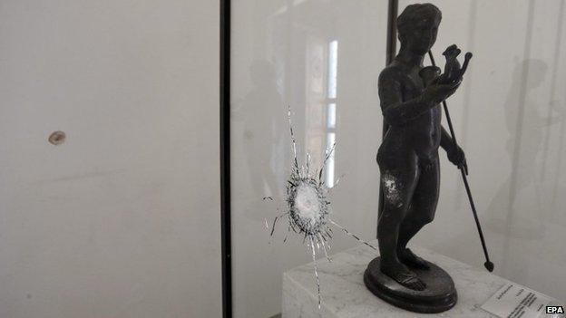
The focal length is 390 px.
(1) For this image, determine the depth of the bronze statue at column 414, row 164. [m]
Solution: About 0.656 m.
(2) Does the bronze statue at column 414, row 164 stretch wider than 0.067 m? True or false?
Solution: True.
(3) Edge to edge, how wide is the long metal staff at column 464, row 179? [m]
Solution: About 0.007 m.
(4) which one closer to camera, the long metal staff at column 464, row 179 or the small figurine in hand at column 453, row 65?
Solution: The small figurine in hand.
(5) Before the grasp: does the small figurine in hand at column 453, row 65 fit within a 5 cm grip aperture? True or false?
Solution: True.
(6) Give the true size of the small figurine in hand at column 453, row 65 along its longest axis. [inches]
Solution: About 2.2 in.
